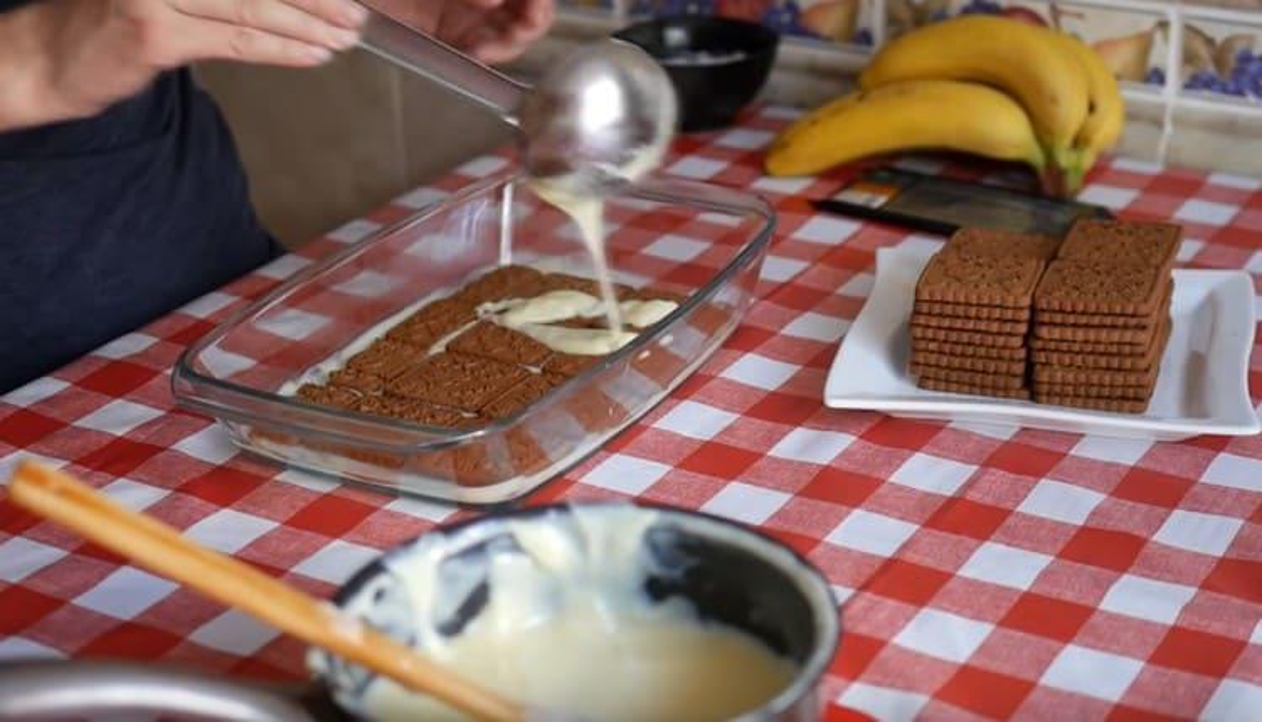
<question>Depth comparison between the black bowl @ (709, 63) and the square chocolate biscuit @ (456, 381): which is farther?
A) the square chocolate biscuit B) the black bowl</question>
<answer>B</answer>
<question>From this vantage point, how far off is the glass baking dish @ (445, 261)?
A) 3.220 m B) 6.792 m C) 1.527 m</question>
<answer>C</answer>
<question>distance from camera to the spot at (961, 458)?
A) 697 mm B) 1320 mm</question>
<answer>B</answer>
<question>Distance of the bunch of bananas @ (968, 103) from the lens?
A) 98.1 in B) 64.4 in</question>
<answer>B</answer>
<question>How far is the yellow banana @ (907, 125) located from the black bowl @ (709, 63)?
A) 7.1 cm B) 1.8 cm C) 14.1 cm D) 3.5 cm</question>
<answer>C</answer>
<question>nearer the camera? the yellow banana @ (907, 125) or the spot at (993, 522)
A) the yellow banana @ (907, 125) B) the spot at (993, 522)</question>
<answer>B</answer>
